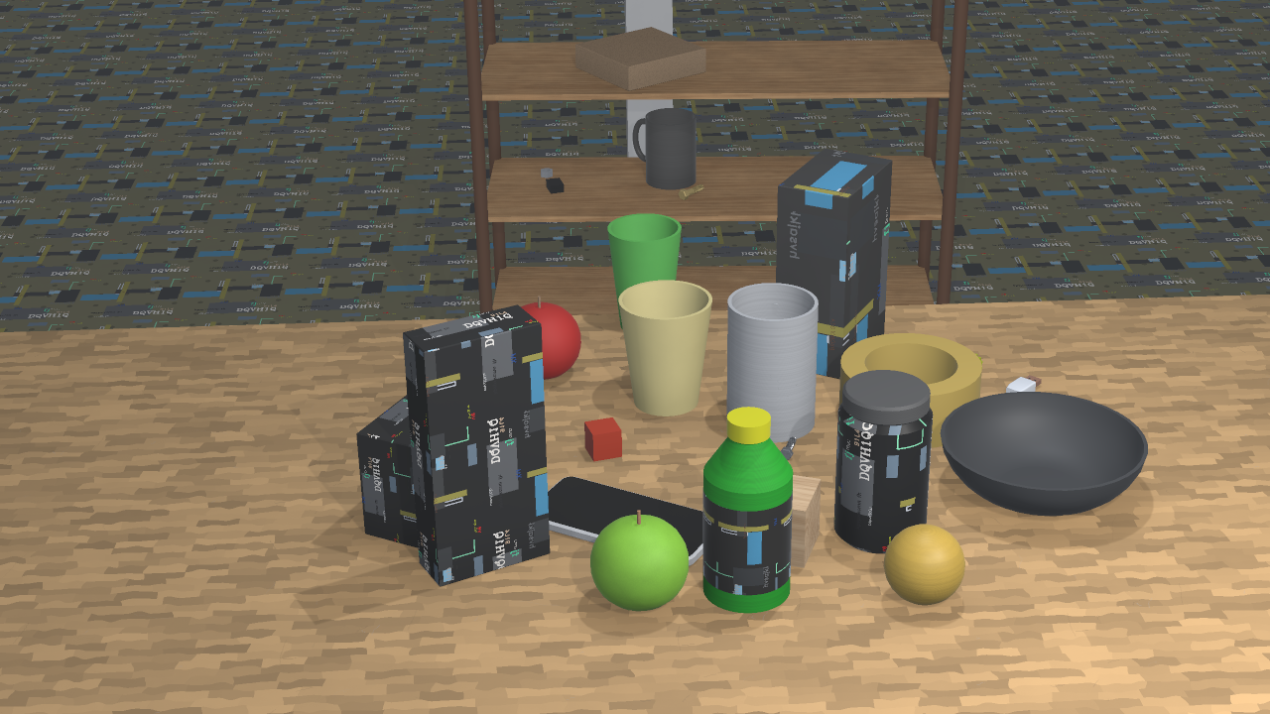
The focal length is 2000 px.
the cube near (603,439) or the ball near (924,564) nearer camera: The ball.
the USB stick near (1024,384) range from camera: 1.69 m.
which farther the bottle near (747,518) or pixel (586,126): Pixel (586,126).
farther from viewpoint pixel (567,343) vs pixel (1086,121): Pixel (1086,121).
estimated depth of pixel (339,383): 1.73 m.
